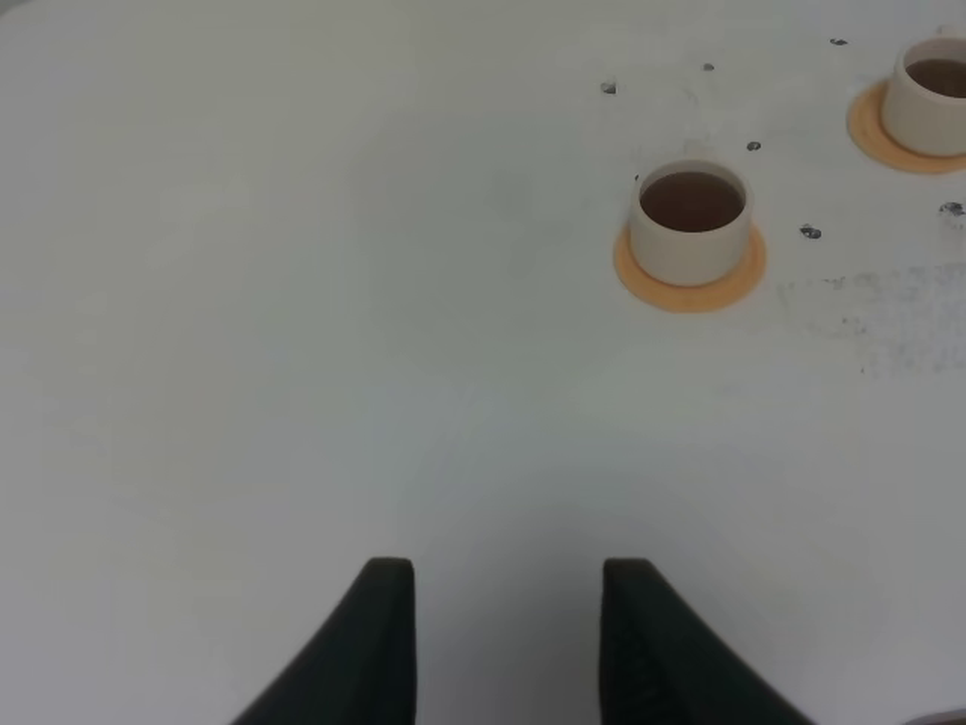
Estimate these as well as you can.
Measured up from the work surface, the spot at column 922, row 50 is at 46 mm.
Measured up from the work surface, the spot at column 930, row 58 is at 42 mm.
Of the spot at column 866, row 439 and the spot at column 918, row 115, the spot at column 918, row 115 is higher.
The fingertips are 218 mm off the work surface.
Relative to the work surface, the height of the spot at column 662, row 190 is 31 mm.
